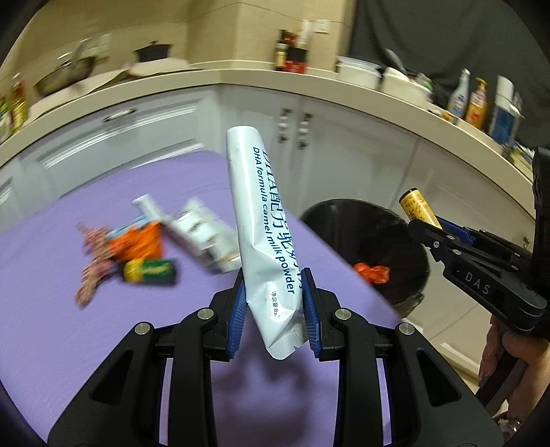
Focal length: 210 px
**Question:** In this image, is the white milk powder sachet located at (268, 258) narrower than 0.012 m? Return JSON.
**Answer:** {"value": false}

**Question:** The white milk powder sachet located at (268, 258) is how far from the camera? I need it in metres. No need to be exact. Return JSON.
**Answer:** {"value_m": 0.10}

